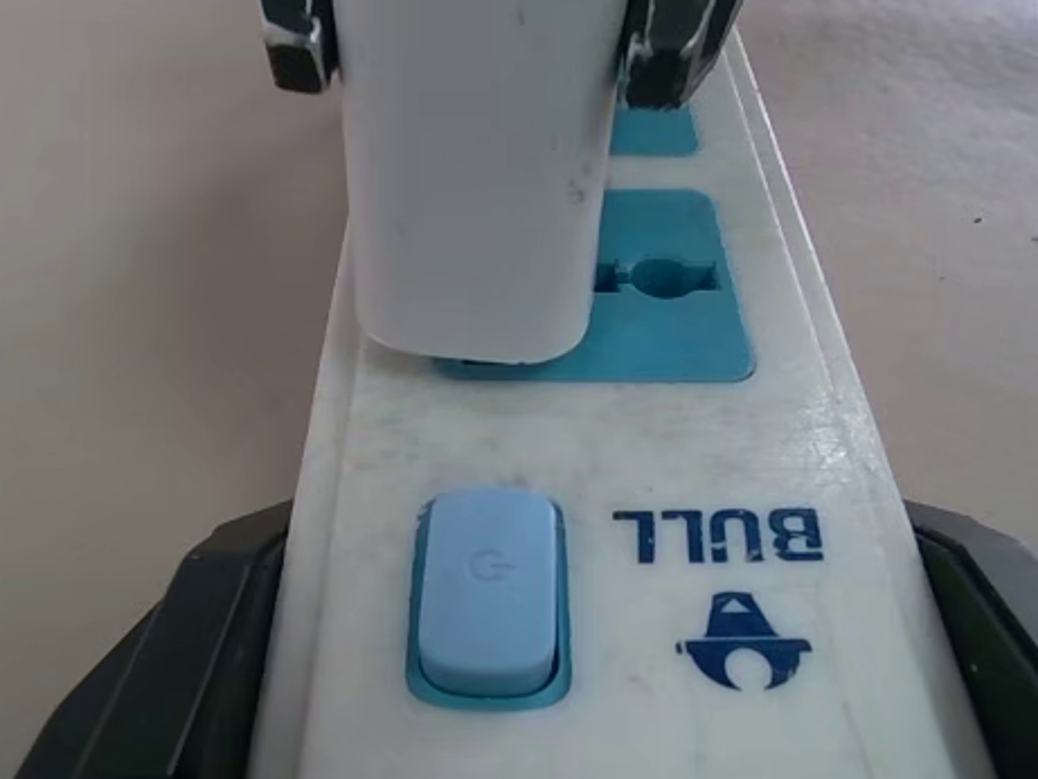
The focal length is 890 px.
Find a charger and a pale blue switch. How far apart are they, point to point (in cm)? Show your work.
Charger: at (473, 142), depth ≈ 7.5 cm
Pale blue switch: at (487, 595), depth ≈ 7.4 cm
Gap across the image ≈ 3.8 cm
Depth gap = 7.5 - 7.4 = 0.1 cm
Distance = √(gap across the image² + depth gap²) = √(3.8² + 0.1²) = 3.8 cm
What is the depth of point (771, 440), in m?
0.090
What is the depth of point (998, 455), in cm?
12.9
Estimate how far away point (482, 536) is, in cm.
7.8
